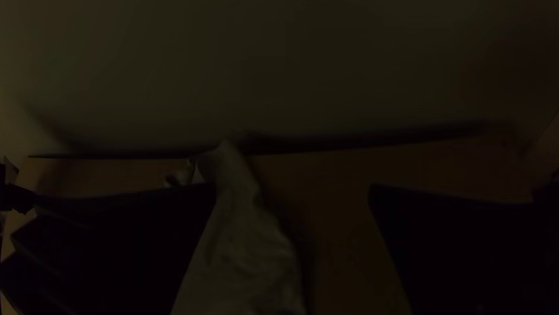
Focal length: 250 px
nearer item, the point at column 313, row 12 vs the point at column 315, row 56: the point at column 313, row 12
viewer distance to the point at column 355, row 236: 24 centimetres
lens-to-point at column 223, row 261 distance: 25 centimetres
